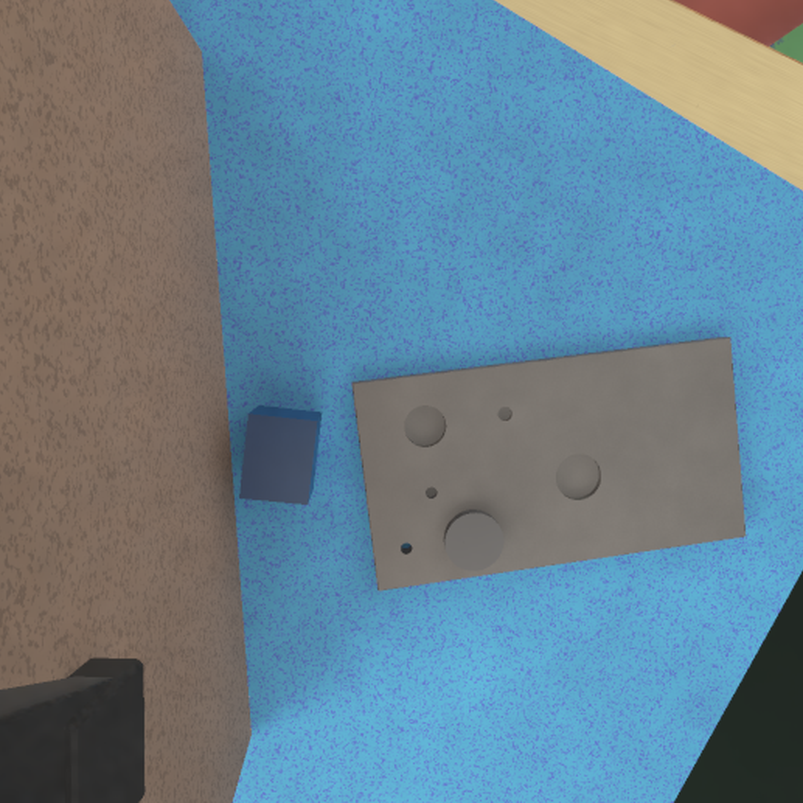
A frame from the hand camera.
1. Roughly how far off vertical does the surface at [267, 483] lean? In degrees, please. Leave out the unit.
90
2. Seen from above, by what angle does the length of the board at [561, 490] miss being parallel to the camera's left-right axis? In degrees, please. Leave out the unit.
7
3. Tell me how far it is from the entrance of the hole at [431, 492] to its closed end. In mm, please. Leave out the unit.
4
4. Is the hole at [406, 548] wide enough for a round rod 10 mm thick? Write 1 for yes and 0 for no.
0
